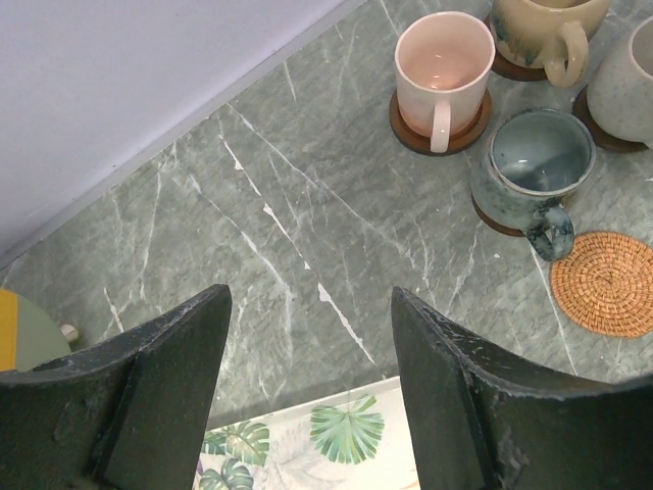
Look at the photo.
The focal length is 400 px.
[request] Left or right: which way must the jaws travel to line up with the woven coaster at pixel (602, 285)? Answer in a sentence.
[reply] To center on the woven coaster at pixel (602, 285), the arm must translate right.
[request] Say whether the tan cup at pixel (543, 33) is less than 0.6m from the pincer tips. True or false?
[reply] True.
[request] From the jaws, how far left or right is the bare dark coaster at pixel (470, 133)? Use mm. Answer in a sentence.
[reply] The sideways correction needed to align the end effector with the bare dark coaster at pixel (470, 133) is 150mm to the right.
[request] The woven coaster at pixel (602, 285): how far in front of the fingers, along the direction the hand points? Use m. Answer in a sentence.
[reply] Only counting the approach direction, the woven coaster at pixel (602, 285) is forward of the fingertip plane by 0.129m.
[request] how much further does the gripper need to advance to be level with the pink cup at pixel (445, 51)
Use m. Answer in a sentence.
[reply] Ignoring sideways offset, the pink cup at pixel (445, 51) is ahead of the fingertips along the tool axis by 0.331m.
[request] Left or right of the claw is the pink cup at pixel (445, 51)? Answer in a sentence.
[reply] To bring the tool in line with the pink cup at pixel (445, 51), nudge it right.
